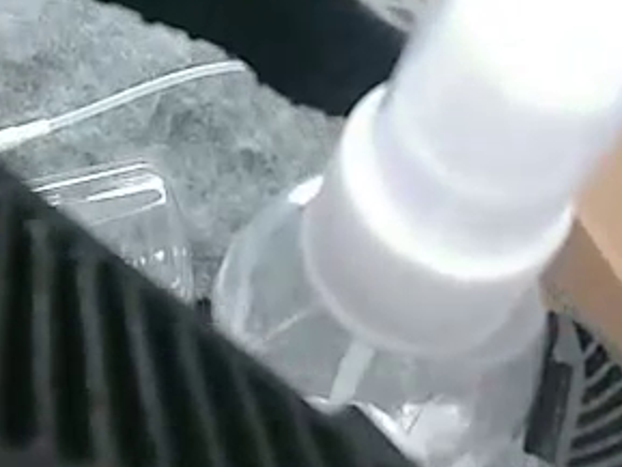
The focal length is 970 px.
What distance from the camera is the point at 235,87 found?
1.000ft

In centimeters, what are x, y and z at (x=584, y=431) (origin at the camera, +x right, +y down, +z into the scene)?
(3.0, 2.2, 10.8)

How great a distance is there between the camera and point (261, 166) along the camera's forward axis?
0.969ft

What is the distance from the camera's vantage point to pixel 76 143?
28.2cm

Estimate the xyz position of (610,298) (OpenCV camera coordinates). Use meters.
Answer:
(0.085, 0.018, 0.274)

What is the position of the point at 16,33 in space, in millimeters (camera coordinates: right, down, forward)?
(-88, -60, 290)

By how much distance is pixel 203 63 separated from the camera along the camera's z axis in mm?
305

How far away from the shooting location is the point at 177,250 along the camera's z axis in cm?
27.4

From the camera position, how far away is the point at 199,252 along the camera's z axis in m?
0.278

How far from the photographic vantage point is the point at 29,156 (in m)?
0.276

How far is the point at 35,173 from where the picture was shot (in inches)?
10.79

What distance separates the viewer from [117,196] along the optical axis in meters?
0.276
